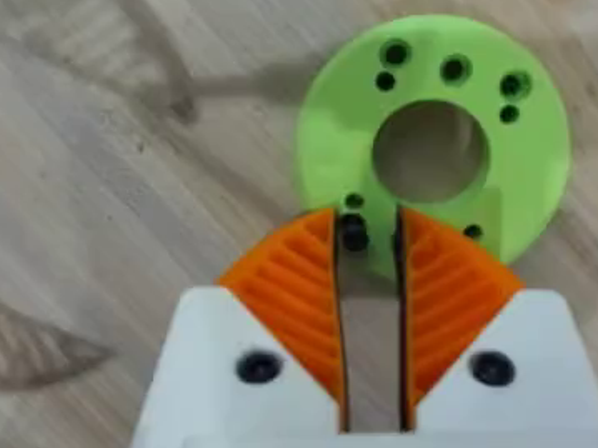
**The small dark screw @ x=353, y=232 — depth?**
192 mm.

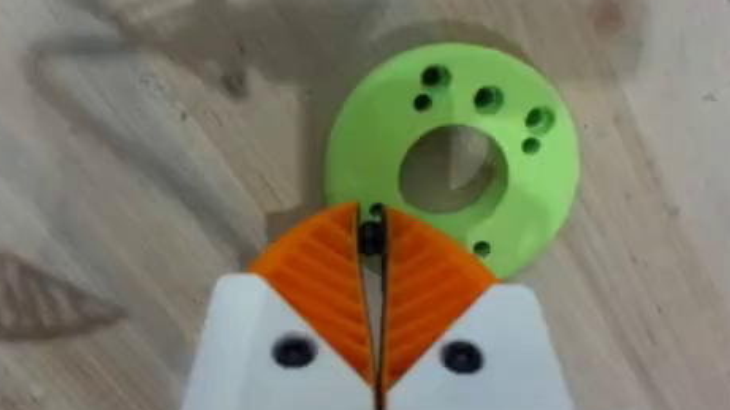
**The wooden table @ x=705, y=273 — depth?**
239 mm.

